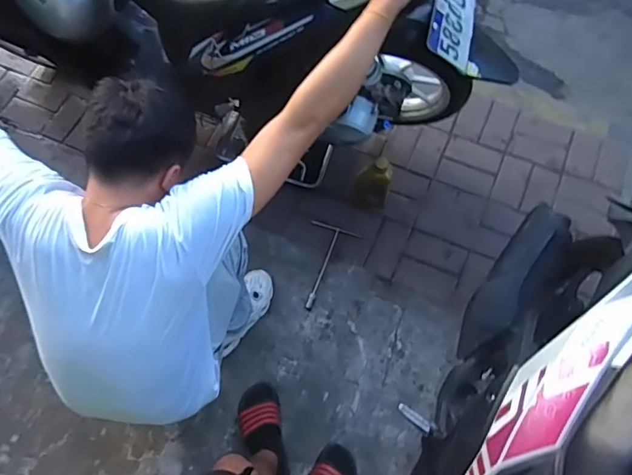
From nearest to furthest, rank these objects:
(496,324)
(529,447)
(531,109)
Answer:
(529,447) → (496,324) → (531,109)

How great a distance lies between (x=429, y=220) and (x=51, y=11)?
1226 mm

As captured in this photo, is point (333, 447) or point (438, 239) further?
point (438, 239)

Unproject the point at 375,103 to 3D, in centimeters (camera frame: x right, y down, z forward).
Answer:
(16.7, -37.7, 136.6)

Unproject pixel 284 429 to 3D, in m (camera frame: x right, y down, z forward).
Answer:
(-0.086, 0.529, 1.334)

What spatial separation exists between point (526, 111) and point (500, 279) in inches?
34.94

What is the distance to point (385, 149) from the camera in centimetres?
172.8

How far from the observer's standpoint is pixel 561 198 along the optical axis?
167.5 cm

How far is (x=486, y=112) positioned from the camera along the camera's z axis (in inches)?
70.22

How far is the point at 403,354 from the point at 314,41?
921mm

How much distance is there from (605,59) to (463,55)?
3.969ft

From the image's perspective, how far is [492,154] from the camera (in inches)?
67.95

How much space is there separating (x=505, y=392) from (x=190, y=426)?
0.848 m

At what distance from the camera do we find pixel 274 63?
130.9 cm

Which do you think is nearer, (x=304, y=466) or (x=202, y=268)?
(x=202, y=268)

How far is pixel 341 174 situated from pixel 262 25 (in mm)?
693

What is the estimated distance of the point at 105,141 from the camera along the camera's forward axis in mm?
803

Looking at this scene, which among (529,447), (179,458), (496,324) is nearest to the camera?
(529,447)

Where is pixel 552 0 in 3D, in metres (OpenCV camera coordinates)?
(0.949, -0.951, 1.944)

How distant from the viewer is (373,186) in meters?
1.665

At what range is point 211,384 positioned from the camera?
109.3 centimetres

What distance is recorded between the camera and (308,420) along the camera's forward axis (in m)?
1.348

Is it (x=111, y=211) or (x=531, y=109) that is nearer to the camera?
(x=111, y=211)
